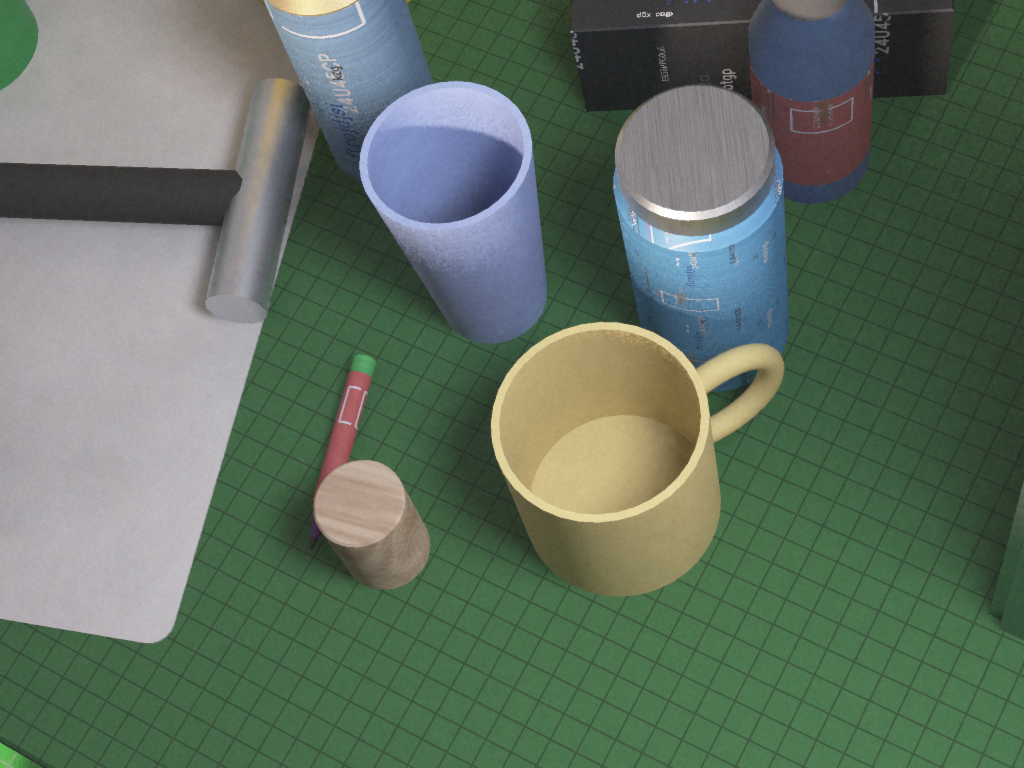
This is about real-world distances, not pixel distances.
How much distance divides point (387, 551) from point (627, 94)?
238 millimetres

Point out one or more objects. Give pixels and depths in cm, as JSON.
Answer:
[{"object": "jar", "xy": [704, 222], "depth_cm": 61.6}, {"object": "hammer", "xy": [192, 198], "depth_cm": 79.0}]

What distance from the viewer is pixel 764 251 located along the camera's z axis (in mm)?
648

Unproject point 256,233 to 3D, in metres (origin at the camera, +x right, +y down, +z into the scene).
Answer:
(-0.110, -0.065, 0.775)

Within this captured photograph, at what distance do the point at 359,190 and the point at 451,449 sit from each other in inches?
5.38

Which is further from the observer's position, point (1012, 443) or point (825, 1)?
point (1012, 443)

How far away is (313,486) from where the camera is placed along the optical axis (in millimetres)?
748

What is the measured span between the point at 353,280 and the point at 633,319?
0.125 meters

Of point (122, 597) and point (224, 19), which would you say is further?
point (224, 19)

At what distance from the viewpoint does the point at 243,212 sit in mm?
779

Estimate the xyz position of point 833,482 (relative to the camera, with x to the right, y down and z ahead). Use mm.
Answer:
(127, 39, 714)

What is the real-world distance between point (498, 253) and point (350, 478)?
103 mm

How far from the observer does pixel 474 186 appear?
0.739 metres

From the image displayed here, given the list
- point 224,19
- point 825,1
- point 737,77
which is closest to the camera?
point 825,1

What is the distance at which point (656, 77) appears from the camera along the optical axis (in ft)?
2.558

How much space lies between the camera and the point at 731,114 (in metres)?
0.628

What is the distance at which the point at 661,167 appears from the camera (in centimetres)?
62.3

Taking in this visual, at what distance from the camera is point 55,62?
2.838 ft
